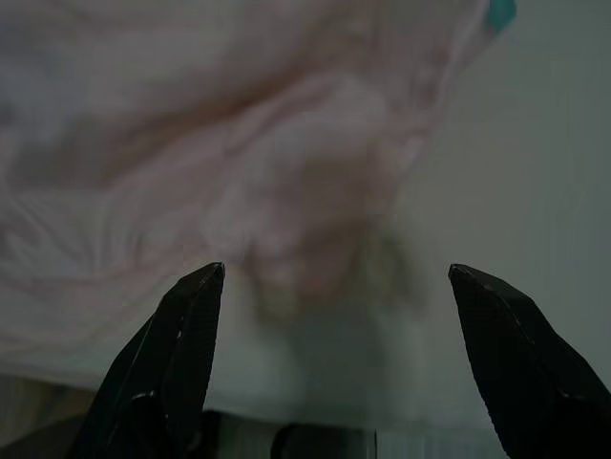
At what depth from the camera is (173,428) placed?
2.74 inches

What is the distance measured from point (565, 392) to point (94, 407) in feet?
0.27

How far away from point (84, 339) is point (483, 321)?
0.18 metres

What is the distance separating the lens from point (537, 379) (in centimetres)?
7.1

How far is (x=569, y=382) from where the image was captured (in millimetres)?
67

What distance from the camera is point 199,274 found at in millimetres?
100

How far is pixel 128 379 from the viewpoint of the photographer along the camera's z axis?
0.07 meters

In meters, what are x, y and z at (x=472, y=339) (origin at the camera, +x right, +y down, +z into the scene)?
(0.042, 0.029, 0.098)

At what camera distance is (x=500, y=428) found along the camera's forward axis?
0.263 ft

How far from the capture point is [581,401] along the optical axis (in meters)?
0.07

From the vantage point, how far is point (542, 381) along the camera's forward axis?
70 mm

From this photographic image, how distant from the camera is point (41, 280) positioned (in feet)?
0.60

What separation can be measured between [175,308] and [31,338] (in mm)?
155

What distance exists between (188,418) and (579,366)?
0.07m

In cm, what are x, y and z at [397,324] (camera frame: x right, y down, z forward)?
(4.4, 4.7, 18.3)

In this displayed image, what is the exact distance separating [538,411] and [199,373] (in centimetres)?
6.7

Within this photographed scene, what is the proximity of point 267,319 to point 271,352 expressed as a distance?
0.052 ft

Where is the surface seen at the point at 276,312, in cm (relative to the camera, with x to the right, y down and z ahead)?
(-1.4, 4.1, 18.2)
